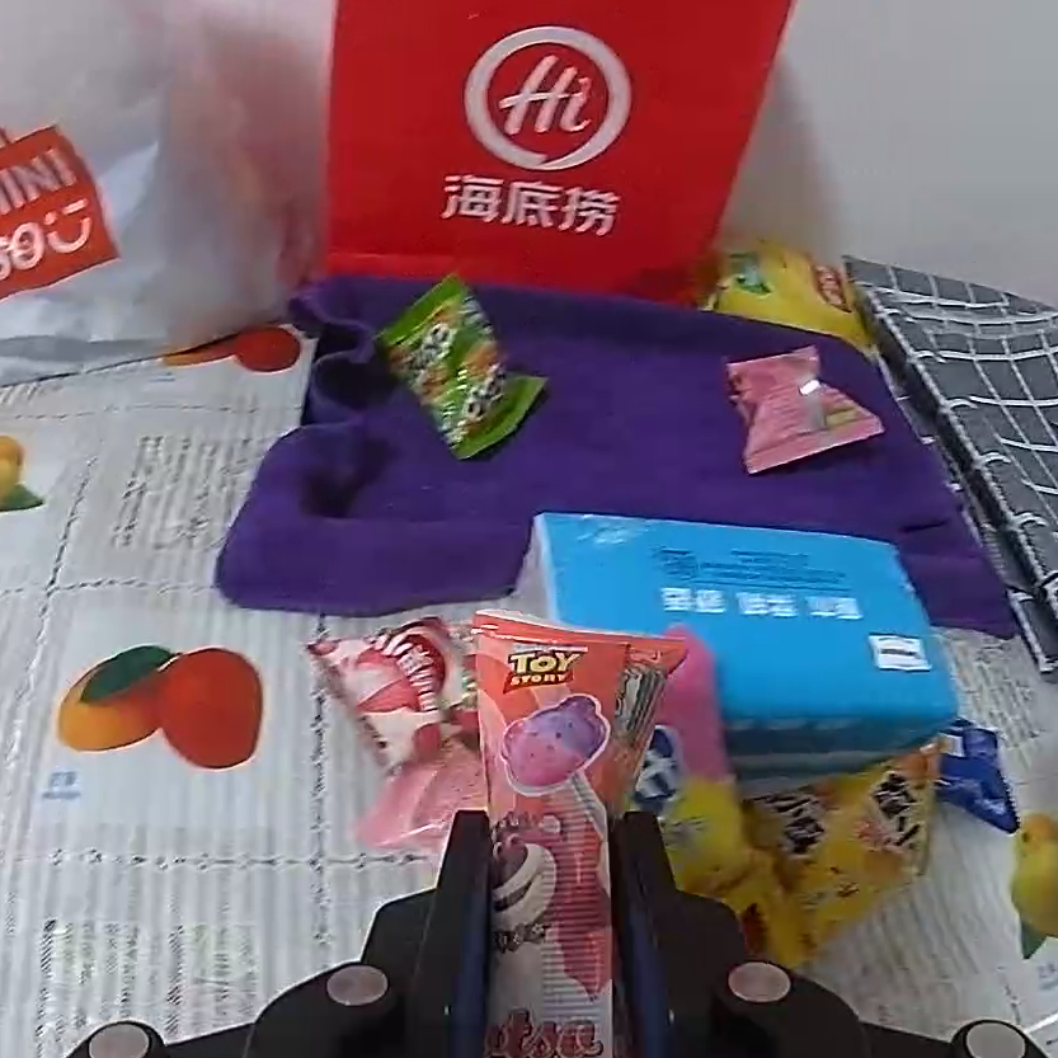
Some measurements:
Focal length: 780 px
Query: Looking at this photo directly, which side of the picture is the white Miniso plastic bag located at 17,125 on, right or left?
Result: left
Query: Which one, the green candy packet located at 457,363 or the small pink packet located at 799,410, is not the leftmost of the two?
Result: the small pink packet
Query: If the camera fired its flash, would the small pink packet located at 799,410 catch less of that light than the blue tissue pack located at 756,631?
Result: yes
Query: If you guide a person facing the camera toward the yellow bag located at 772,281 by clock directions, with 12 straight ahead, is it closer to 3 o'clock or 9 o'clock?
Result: 9 o'clock
